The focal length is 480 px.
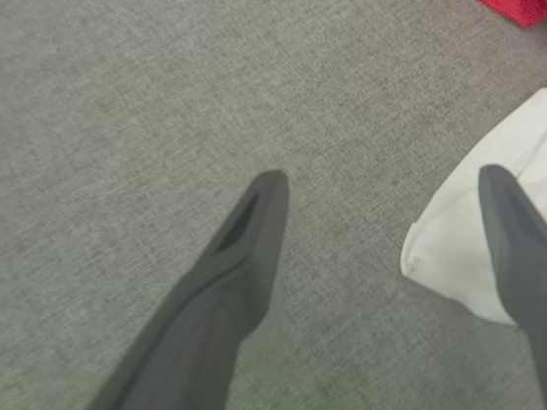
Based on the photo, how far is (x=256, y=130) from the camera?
0.172 meters

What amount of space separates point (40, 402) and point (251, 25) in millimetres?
137

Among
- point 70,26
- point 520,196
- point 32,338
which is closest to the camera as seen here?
point 520,196

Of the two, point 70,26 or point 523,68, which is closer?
point 523,68

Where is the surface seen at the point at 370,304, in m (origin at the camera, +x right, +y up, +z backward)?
(0.029, -0.030, -0.147)

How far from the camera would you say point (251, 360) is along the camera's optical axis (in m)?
0.149

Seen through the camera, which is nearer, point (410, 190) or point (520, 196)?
point (520, 196)

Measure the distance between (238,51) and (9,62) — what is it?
8.6 cm

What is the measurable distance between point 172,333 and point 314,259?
3.37 inches

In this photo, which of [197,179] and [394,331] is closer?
[394,331]

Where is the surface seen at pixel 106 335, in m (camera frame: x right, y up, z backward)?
(-0.046, -0.037, -0.160)

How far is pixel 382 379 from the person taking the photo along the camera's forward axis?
0.141 m

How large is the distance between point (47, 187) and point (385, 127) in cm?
11.2

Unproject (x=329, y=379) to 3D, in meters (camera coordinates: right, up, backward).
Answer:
(0.016, -0.049, -0.144)

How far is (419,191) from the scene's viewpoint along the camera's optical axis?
0.504 feet

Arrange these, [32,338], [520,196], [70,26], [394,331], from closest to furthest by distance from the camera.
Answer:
[520,196] → [394,331] → [32,338] → [70,26]

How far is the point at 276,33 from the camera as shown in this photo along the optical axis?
0.186 metres

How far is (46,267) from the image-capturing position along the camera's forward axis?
0.171 meters

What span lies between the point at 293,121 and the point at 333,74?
24mm

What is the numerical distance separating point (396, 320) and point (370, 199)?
38 millimetres

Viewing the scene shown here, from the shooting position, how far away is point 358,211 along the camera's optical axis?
0.156 meters

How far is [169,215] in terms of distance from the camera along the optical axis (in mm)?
168

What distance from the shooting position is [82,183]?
0.586ft
